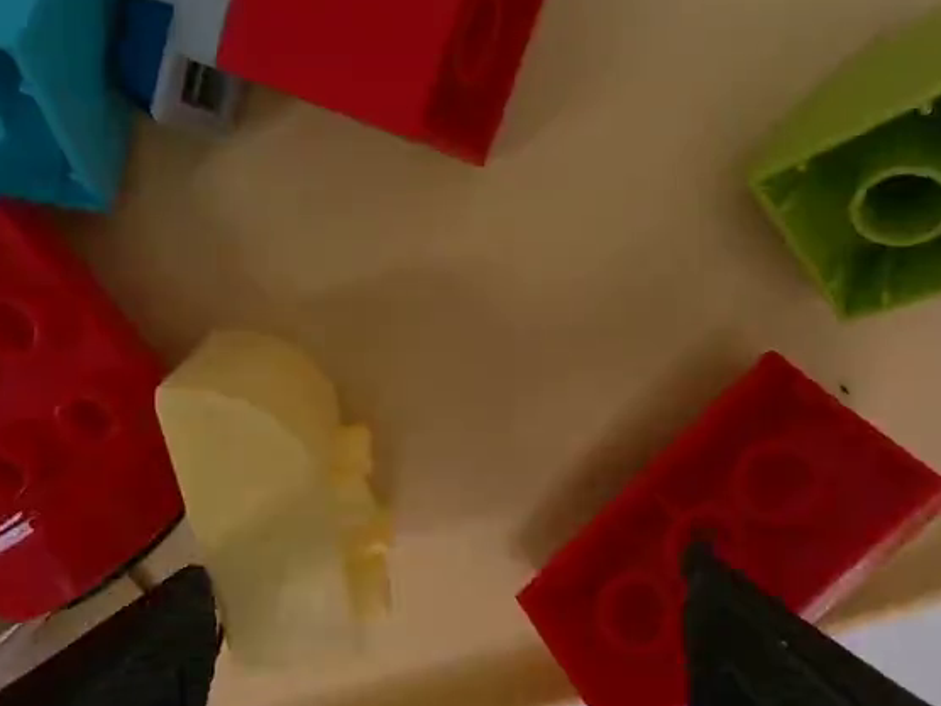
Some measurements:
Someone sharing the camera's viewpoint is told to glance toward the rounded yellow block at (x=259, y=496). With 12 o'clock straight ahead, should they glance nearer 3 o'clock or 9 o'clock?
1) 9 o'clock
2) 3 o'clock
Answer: 1) 9 o'clock
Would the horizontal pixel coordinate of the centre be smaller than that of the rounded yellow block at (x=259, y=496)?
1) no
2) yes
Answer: 1) no
